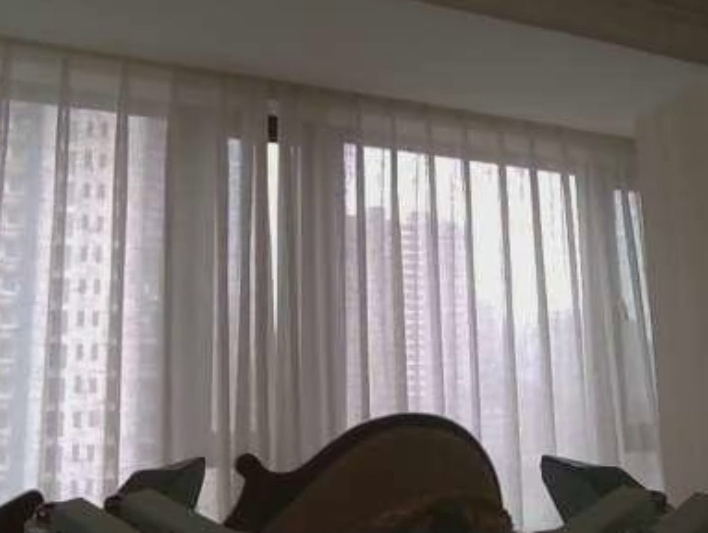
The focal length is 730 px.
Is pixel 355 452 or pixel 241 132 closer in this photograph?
pixel 355 452

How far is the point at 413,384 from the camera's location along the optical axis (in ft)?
9.40

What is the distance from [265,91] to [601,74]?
4.049 feet

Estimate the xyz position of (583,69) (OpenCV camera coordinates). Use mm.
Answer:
(784, -672, 2543)

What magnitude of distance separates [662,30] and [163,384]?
80.08 inches

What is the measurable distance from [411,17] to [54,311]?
57.62 inches

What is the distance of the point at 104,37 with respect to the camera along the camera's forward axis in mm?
2372

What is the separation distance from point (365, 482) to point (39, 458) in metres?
1.06

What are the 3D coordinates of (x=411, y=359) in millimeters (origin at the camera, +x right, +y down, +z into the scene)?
(227, 371, 2885)

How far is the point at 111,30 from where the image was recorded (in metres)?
2.31

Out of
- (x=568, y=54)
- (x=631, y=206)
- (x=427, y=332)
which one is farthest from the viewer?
(x=631, y=206)

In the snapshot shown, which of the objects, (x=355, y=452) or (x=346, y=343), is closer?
(x=355, y=452)

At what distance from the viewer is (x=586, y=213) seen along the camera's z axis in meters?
3.38

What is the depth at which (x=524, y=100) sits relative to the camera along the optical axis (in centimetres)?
284.7

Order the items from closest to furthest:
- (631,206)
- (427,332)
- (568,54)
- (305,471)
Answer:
(305,471) → (568,54) → (427,332) → (631,206)

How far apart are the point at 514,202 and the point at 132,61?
5.504 ft

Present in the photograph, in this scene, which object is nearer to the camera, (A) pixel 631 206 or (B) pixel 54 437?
(B) pixel 54 437

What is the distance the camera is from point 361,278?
287.5cm

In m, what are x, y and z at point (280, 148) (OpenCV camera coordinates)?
(-0.287, -0.453, 2.849)

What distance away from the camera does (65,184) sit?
2.47 meters

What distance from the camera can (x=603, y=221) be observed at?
3410 mm

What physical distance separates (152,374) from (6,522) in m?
0.81

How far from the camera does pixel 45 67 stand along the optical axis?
2.52 m
